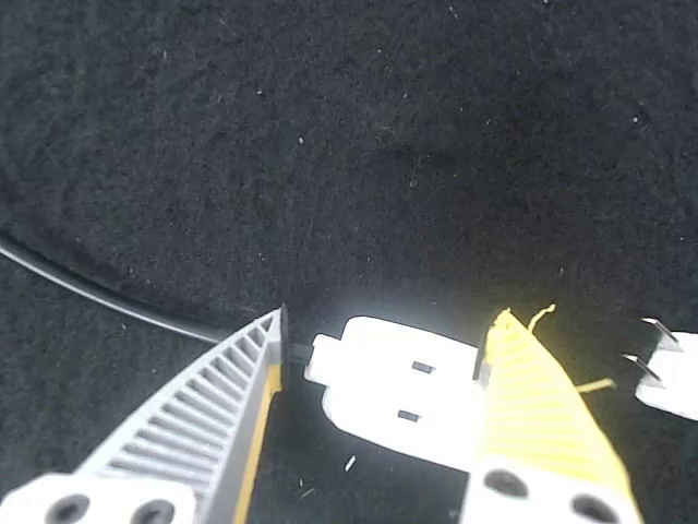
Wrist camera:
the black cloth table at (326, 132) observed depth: 0.14 meters
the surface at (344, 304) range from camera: 0.14 meters
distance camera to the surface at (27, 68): 0.14 meters
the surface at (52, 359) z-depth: 0.13 meters
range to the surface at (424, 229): 0.14 meters
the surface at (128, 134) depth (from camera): 0.14 meters
